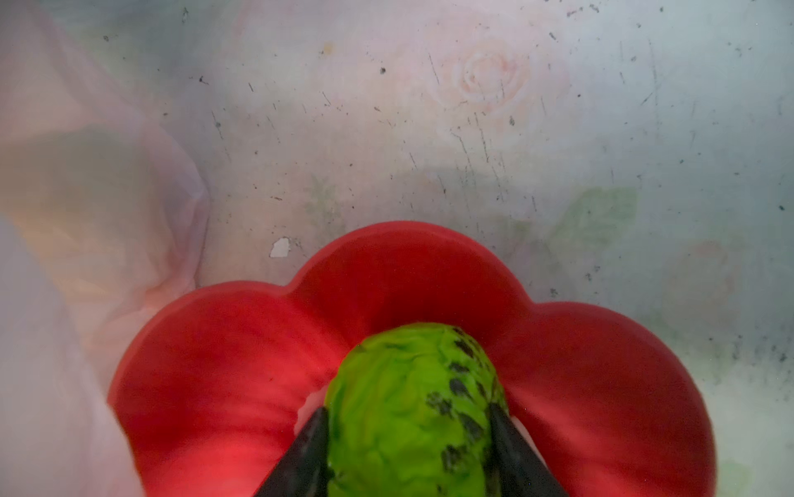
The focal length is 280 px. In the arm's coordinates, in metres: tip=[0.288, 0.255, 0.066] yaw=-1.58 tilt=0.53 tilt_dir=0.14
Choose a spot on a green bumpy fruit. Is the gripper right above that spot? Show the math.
Green bumpy fruit: at (412, 408)
Where the gripper would land: (400, 419)
Gap right in the picture ~ 0.005 m
Gap up in the picture ~ 0.012 m
Picture right, in the arm's axes = (cos(yaw), sin(yaw)) = (cos(-1.58), sin(-1.58)) = (-0.009, -1.000)
Picture up, in the arm's axes = (-sin(yaw), cos(yaw)) = (1.000, -0.009)
Move = gap right * picture right + gap up * picture up = 0.005 * (-0.009, -1.000) + 0.012 * (1.000, -0.009) = (0.012, -0.005) m
Goal = tip + move = (0.288, 0.255) + (0.012, -0.005) = (0.300, 0.250) m
Length of the move = sqrt(0.012**2 + (-0.005)**2) = 0.013 m
Lined up (within 0.02 m)? 0.013 < 0.02, so yes
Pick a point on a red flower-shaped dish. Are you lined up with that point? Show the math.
Red flower-shaped dish: at (216, 365)
Where the gripper would land: (400, 419)
Gap right in the picture ~ -0.078 m
Gap up in the picture ~ 0.010 m
Picture right, in the arm's axes = (cos(yaw), sin(yaw)) = (cos(-1.58), sin(-1.58)) = (-0.009, -1.000)
Picture up, in the arm's axes = (-sin(yaw), cos(yaw)) = (1.000, -0.009)
Move = gap right * picture right + gap up * picture up = -0.078 * (-0.009, -1.000) + 0.010 * (1.000, -0.009) = (0.011, 0.078) m
Goal = tip + move = (0.288, 0.255) + (0.011, 0.078) = (0.299, 0.333) m
Length of the move = sqrt(0.011**2 + 0.078**2) = 0.079 m
Lined up (within 0.02 m)? 0.079 >= 0.02, so no
